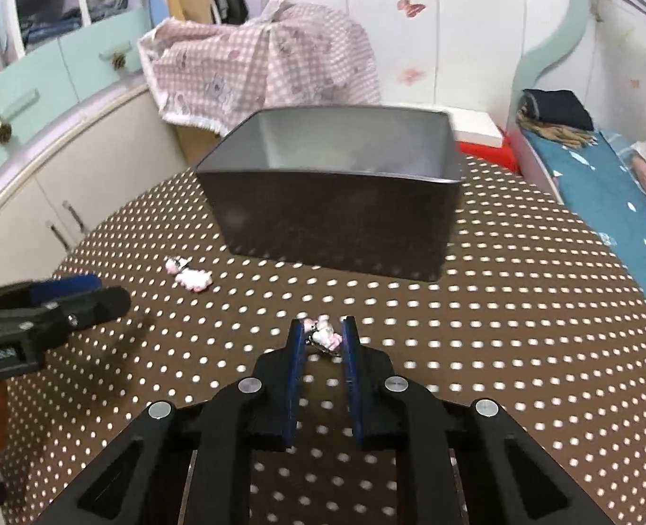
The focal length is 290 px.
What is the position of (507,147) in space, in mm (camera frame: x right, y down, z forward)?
(751, -463, 952)

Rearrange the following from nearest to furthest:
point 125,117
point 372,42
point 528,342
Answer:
point 528,342
point 125,117
point 372,42

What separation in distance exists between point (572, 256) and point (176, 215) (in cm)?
33.1

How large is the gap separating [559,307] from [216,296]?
0.709ft

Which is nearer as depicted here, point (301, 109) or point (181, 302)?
point (181, 302)

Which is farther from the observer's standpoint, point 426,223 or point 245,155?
point 245,155

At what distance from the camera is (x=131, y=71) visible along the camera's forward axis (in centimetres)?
65.3

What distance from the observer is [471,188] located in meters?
0.218

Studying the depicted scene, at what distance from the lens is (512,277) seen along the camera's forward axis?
15.7 centimetres

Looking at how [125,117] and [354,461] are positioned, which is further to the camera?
[125,117]

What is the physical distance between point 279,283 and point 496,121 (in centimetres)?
148.1

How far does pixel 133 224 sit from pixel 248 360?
0.200 meters

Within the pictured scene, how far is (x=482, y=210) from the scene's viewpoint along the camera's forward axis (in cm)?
19.9

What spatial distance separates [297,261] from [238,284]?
40 millimetres

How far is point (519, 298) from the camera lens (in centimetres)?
14.6

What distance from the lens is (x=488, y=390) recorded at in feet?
0.381

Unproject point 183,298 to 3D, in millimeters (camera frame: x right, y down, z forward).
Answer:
(-91, 24, 177)

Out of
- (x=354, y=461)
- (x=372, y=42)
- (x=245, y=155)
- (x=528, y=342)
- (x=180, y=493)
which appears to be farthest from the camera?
(x=372, y=42)

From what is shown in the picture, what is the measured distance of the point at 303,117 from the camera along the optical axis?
0.659 feet

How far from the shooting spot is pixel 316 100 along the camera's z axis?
0.750m

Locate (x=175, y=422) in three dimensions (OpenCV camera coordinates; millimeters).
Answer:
(-39, 43, 63)

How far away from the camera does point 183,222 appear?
9.12 inches

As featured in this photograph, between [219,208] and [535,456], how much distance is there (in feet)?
0.601
